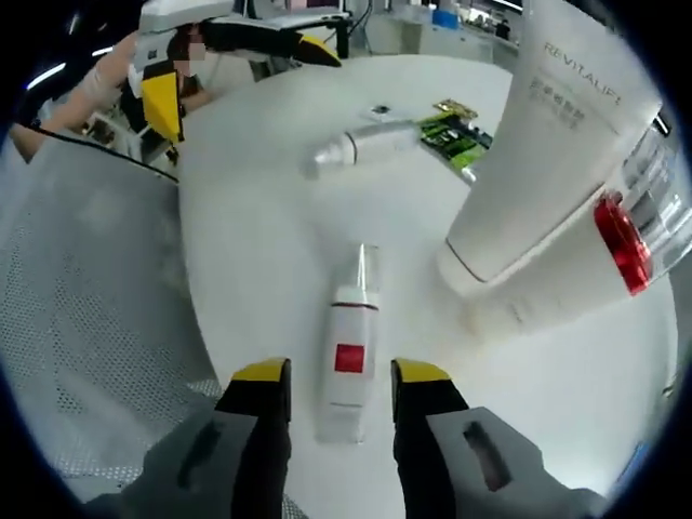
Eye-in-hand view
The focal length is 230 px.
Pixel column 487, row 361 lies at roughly 13.0 cm from the camera.
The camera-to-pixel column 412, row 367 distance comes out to 9.3 cm.
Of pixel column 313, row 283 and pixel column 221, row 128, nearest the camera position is pixel column 313, row 283.
